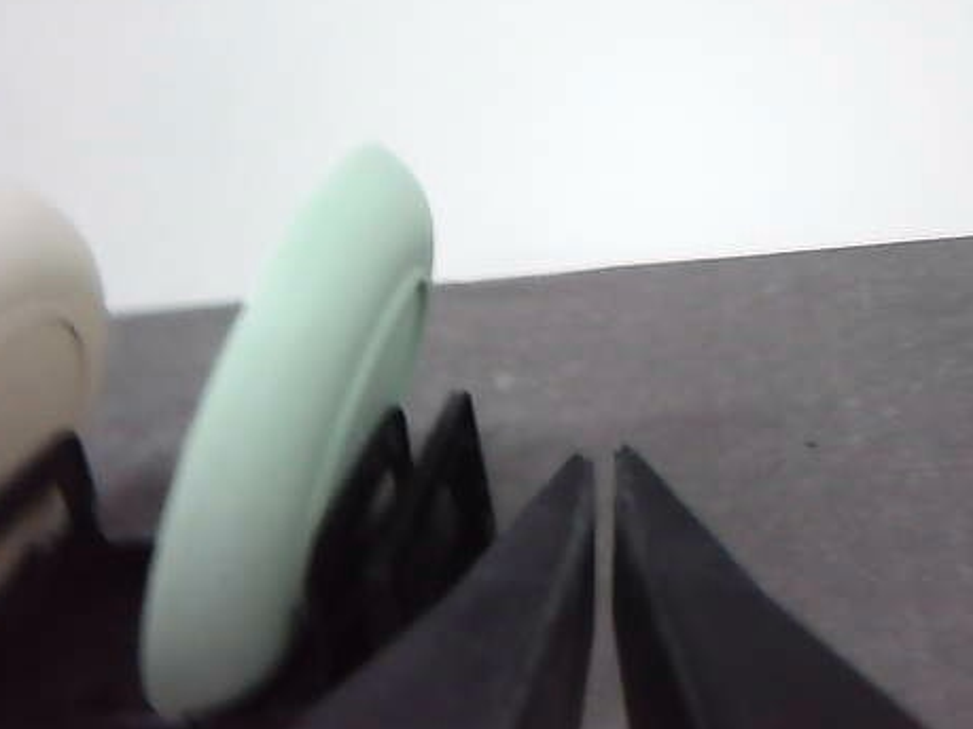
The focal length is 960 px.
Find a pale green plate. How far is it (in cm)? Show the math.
Pixel: (321, 348)
Opposite edges: (159, 711), (404, 168)
Size in the image = √((404 − 159)² + (711 − 168)²) = 596 px
Real size ≈ 17.9 cm
Depth = focal length × real size ÷ size in the image = 960 × 17.9 ÷ 596 = 28.8 cm
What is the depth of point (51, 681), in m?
0.366
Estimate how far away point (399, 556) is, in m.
0.300
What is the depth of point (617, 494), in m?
0.113
